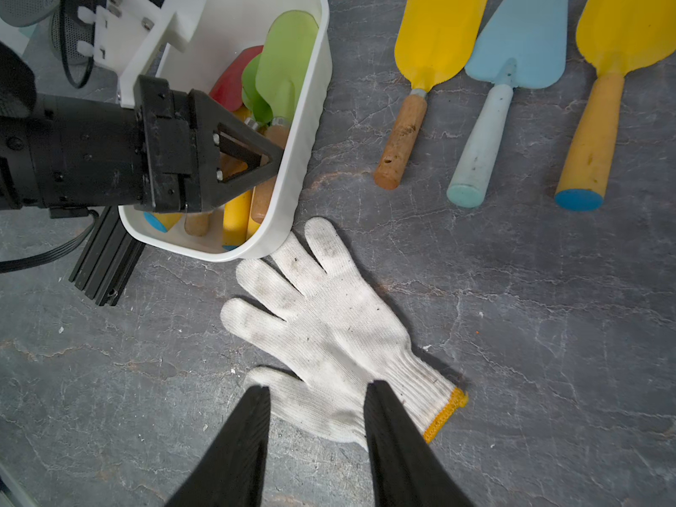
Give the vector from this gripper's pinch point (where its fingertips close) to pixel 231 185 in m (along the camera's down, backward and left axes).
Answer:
(-0.091, -0.089, 0.066)

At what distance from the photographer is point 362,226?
0.262 meters

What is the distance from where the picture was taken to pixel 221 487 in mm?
62

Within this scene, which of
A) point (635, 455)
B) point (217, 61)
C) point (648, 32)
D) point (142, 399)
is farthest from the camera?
point (217, 61)

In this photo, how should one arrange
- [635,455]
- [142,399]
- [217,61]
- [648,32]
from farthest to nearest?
1. [217,61]
2. [142,399]
3. [648,32]
4. [635,455]

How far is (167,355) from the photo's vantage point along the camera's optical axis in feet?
0.929

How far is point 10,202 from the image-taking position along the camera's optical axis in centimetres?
13.0

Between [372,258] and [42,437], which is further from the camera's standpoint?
[42,437]

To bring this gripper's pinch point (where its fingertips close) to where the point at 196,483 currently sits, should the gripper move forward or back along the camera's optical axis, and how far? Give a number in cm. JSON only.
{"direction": "back", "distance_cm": 3.6}

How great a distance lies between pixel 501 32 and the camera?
0.254 metres

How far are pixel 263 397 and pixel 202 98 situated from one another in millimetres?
161

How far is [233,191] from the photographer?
0.616 ft

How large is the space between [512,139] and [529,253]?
0.298 ft

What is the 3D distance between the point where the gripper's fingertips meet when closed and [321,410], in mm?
154

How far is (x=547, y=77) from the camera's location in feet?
0.801

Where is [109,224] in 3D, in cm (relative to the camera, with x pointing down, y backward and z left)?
(-3.1, -30.3, 26.2)

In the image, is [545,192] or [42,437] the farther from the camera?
[42,437]

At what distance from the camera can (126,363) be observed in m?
0.292

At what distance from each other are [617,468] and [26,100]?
0.388m

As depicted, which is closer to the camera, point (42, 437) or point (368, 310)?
point (368, 310)

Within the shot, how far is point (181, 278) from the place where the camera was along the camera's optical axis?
29.4cm

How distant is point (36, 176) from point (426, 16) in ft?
1.042

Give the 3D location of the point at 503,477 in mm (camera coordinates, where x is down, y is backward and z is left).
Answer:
(146, -213, -115)

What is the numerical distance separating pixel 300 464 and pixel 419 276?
0.582 ft

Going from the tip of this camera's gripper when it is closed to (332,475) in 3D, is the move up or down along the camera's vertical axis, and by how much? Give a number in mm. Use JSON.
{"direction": "down", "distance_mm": 119}

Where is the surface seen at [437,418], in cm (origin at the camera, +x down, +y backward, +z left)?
(11.3, -21.8, -7.2)

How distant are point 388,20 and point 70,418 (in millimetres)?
524
